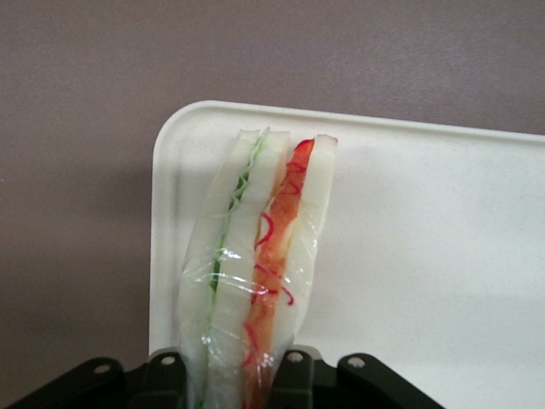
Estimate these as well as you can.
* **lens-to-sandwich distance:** 13.2 centimeters
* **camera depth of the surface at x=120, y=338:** 25.3 centimeters
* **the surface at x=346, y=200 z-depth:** 21.5 centimeters
